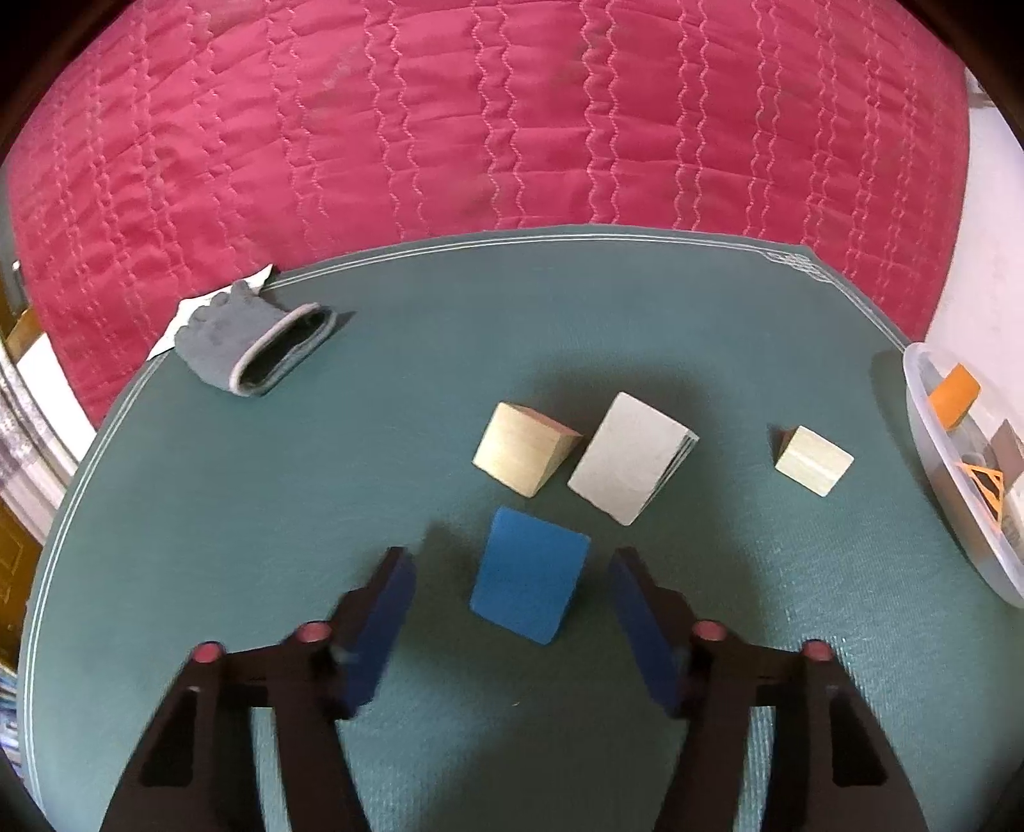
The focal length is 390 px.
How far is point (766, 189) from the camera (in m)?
0.316
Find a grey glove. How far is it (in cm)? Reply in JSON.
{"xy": [240, 342], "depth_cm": 22.3}
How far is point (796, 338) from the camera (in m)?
0.217
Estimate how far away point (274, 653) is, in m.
0.064
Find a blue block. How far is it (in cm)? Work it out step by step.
Pixel: (531, 567)
Endpoints: (482, 561), (572, 593)
Size in pixels = sqrt((572 - 482)^2 + (593 - 561)^2) = 96 px
Actual size: about 2.9 cm
Depth = focal length * actual size / size in pixels = 390 * 2.9 / 96 = 11.8 cm
